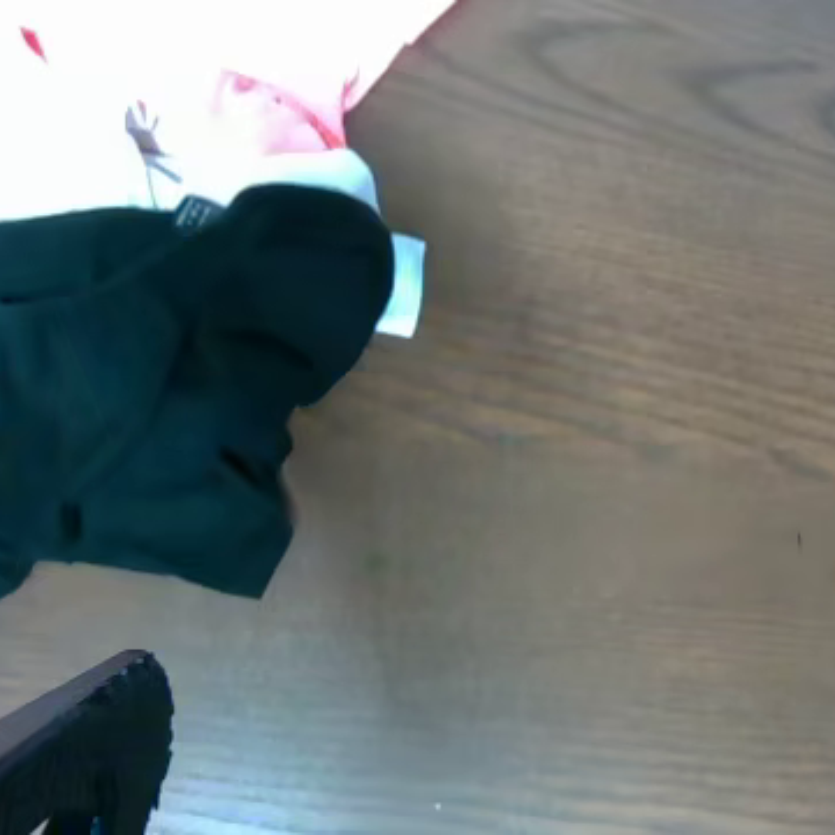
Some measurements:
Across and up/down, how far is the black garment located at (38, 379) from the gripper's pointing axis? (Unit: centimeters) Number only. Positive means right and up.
-18.3, -4.3
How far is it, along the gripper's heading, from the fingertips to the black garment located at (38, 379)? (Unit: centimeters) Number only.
19.9
